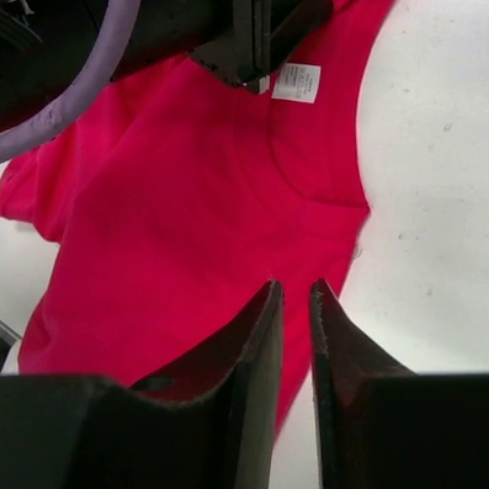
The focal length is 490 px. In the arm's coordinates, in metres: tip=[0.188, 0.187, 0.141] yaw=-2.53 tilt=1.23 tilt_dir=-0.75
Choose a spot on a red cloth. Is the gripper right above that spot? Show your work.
Red cloth: at (191, 191)
Going straight down, the gripper lands at: (419, 323)
Error right in the picture ≈ -0.131 m
Error up in the picture ≈ 0.087 m
Picture right, in the arm's axes = (cos(yaw), sin(yaw)) = (cos(-2.53), sin(-2.53)) = (-0.819, -0.574)
Picture up, in the arm's axes = (-sin(yaw), cos(yaw)) = (0.574, -0.819)
Move = error right × picture right + error up × picture up = -0.131 × (-0.819, -0.574) + 0.087 × (0.574, -0.819) = (0.157, 0.004) m
Target = tip + move = (0.188, 0.187) + (0.157, 0.004) = (0.345, 0.191) m
Distance to move = √(0.157² + 0.004²) = 0.157 m
Lined up (within 0.02 m)? 0.157 ≥ 0.02, so no
